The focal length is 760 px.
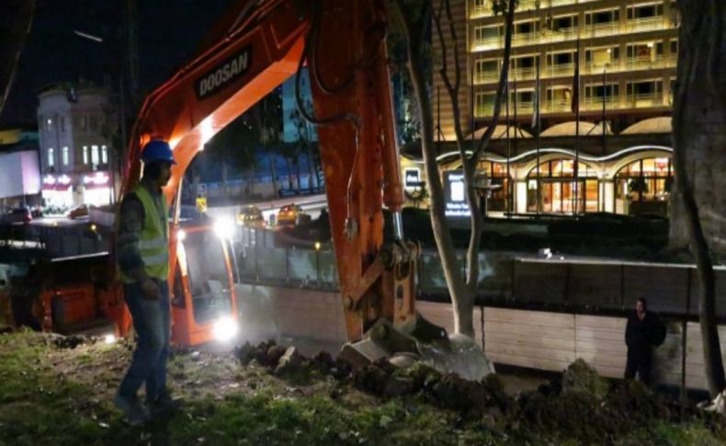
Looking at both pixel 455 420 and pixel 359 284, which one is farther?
pixel 359 284

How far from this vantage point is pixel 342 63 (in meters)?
7.07

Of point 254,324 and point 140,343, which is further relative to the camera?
point 254,324

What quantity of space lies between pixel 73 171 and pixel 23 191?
16.9 feet

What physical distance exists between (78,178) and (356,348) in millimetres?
66060

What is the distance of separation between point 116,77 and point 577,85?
74.0ft

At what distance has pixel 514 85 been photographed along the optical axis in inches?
1960

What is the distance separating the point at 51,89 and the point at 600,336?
218 ft

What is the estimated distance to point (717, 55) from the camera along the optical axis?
32.1 ft

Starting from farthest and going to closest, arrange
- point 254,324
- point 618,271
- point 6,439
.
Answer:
point 254,324, point 618,271, point 6,439

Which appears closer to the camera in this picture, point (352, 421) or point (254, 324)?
point (352, 421)

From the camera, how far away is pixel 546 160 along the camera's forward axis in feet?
151

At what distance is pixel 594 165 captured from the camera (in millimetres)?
43906

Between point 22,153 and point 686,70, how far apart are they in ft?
225

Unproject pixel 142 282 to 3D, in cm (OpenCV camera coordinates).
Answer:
(-158, 43, 547)

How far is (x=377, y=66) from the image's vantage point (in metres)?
7.06

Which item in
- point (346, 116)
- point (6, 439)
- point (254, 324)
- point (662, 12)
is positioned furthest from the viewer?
point (662, 12)

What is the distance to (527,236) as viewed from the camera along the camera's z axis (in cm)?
2689

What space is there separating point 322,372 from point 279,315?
1030cm

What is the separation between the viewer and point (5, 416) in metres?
6.22

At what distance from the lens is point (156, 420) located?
19.1ft

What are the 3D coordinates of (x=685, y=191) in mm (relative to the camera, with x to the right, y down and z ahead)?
(4236, -411, 10000)

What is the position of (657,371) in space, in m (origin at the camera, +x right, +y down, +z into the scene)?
(4.87, 2.46, 12.56)
